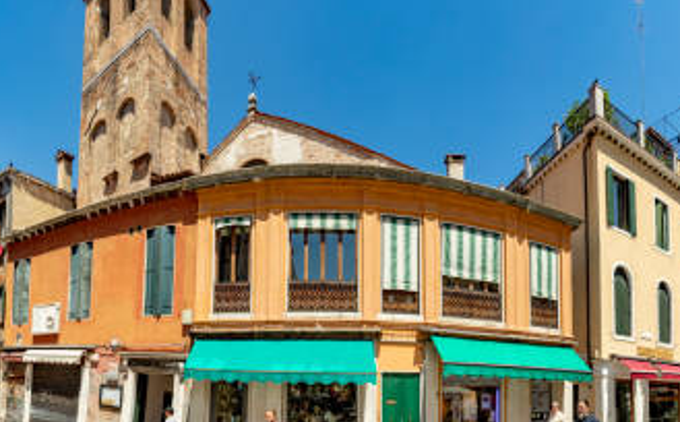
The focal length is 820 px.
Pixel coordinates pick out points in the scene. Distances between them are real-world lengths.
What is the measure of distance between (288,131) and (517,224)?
765 cm

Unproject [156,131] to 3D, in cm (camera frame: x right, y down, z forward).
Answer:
(-710, -312, 3230)

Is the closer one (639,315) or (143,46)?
(639,315)

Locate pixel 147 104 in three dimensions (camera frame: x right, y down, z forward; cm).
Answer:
(-735, -411, 3188)

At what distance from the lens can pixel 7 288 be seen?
91.0 ft

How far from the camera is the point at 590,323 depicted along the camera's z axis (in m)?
22.9

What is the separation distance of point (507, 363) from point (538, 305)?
8.82ft

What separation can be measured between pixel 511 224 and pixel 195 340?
26.0 ft

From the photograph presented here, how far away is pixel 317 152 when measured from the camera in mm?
23806

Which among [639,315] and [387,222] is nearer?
[387,222]

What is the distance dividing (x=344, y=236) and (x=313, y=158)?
5.96m

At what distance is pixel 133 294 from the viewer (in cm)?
2088

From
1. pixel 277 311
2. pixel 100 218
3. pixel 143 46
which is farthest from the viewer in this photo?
pixel 143 46

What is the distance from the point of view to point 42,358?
78.3ft

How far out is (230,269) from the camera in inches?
735

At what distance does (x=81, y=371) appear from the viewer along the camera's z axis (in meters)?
22.6

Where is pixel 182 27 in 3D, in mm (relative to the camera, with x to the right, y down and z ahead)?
(-6887, -8056, 36106)

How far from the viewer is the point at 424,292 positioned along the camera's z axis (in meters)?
18.4

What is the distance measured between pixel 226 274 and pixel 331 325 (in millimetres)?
2781

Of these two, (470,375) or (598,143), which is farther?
(598,143)

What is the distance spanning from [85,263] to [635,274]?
52.1 ft

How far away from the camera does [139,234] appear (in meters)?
21.0

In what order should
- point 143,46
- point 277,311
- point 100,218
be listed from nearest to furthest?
point 277,311 → point 100,218 → point 143,46
